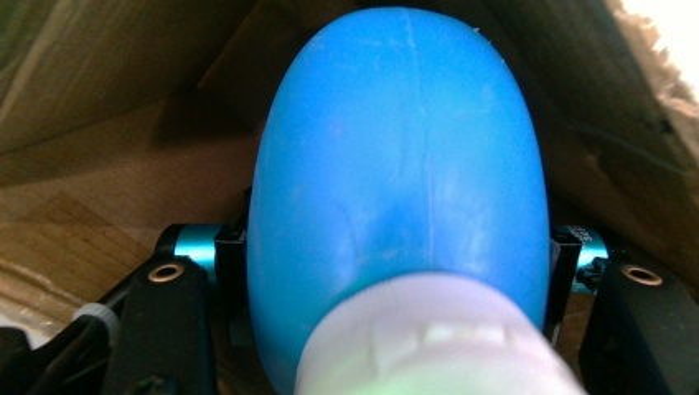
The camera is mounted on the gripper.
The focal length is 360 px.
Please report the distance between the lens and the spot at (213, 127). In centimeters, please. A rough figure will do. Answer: 17cm
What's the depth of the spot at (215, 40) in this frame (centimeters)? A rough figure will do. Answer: 16cm
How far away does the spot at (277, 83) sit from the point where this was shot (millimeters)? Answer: 201mm
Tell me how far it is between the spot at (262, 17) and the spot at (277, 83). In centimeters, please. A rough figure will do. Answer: 3cm
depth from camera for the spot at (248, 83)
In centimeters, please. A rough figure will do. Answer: 20cm
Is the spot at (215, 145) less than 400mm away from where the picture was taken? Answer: yep
